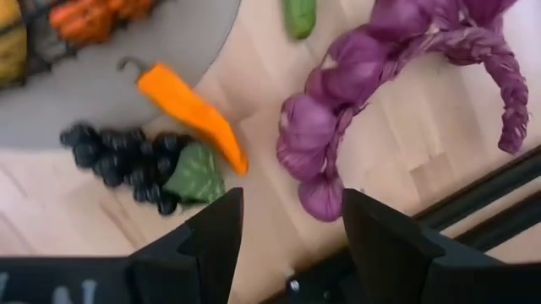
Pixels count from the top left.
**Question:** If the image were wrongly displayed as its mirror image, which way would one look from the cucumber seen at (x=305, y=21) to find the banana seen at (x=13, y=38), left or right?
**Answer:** Right

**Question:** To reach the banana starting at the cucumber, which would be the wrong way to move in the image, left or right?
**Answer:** Right

